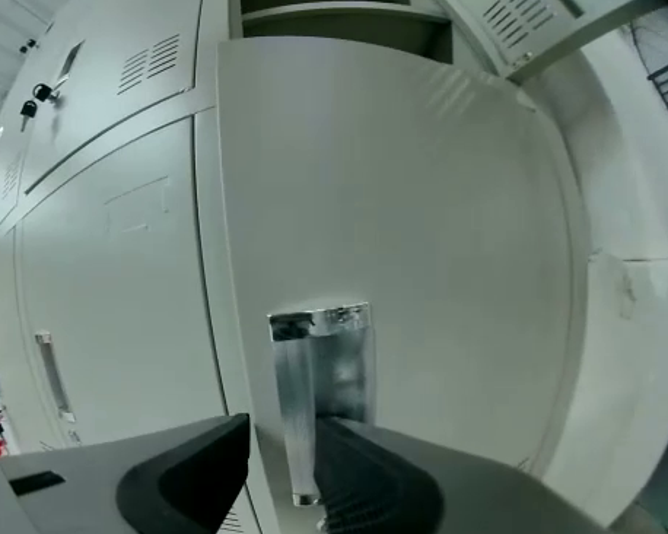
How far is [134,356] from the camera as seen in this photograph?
0.11 meters

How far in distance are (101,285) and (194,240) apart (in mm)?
94

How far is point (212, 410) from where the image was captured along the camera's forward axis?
0.383 feet

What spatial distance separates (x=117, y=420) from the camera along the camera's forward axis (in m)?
0.10

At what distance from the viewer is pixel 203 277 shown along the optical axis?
0.398ft

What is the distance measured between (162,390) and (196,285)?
88mm

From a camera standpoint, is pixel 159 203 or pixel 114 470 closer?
pixel 114 470

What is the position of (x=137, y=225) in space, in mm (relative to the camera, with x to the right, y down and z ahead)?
(-133, -35, 117)

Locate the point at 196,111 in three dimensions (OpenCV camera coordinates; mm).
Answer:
(-90, -116, 125)

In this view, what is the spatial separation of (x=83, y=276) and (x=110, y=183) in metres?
0.08

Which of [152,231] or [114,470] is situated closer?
[114,470]

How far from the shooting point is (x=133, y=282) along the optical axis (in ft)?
0.38

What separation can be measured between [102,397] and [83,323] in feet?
0.23

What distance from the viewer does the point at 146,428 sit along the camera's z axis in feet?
0.35

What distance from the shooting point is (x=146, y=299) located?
116mm

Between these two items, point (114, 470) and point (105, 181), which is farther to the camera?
point (105, 181)

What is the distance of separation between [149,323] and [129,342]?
28 millimetres

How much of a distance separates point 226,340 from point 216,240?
0.210 ft

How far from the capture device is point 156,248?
11.8cm

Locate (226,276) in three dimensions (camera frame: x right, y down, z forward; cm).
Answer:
(-6.4, 0.4, 12.3)

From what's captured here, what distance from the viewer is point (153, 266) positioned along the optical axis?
118mm
